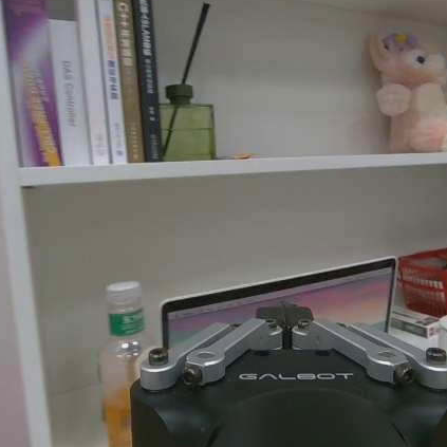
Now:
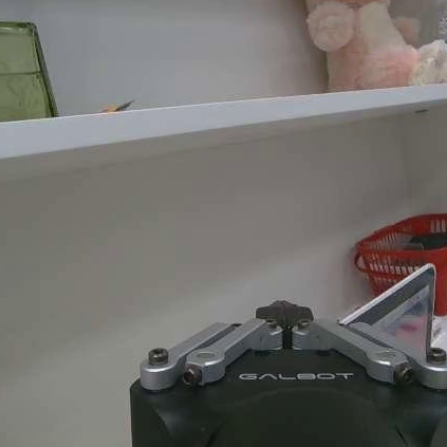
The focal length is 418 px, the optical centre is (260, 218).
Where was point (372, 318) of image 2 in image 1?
[351, 272]
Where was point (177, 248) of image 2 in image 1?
[263, 236]
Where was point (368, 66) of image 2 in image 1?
[416, 130]
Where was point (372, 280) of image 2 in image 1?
[404, 288]
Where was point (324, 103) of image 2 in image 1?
[361, 160]
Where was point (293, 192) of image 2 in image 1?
[351, 212]
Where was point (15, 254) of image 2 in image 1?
[173, 221]
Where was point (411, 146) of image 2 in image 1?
out of view
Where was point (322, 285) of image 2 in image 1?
hidden
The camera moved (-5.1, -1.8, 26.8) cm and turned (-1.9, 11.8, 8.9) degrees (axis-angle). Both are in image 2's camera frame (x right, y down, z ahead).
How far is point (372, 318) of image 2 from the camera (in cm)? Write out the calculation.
In image 1: (351, 272)
Lens distortion: small
Without the rotation = (351, 272) rotated by (1.9, -11.8, -8.9) degrees = (270, 249)
Disparity in x = 270 - 372 = -102 px
Pixels from centre = 270 - 260 = 10 px
Depth = (focal length · move right - pixels from centre · move ahead) / disparity = (418 · (-5.1) - 10 · 26.8) / (-102) = (-2131.8 - 268) / (-102) = -2399.8 / (-102) = 23.5 cm
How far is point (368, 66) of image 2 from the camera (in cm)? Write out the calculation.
In image 1: (416, 130)
Lens distortion: small
Without the rotation = (416, 130) rotated by (1.9, -11.8, -8.9) degrees = (309, 104)
Disparity in x = 309 - 368 = -59 px
Pixels from centre = 309 - 260 = 49 px
Depth = (focal length · move right - pixels from centre · move ahead) / disparity = (418 · (-5.1) - 49 · 26.8) / (-59) = (-2131.8 - 1313.2) / (-59) = -3445 / (-59) = 58.4 cm
